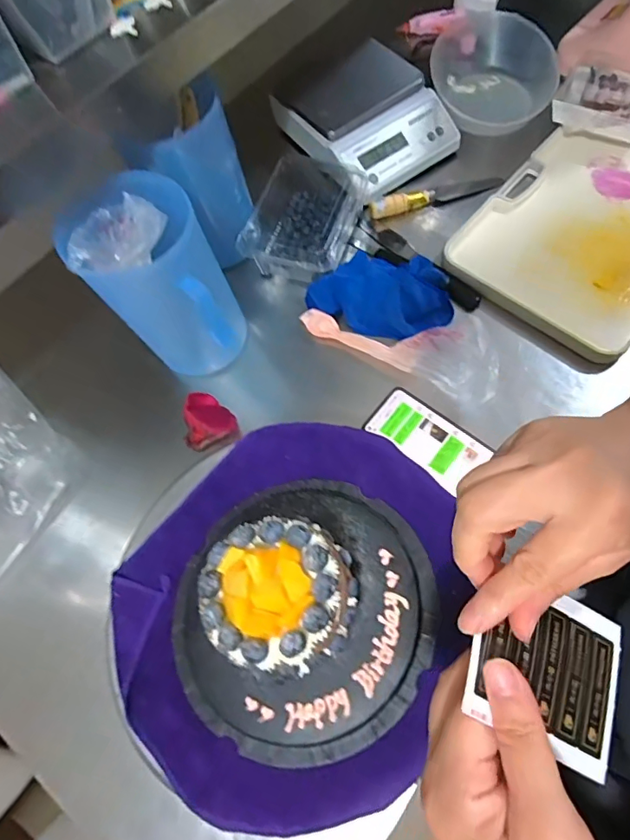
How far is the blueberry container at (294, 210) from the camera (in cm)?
67.0
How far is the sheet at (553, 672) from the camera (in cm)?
22.6
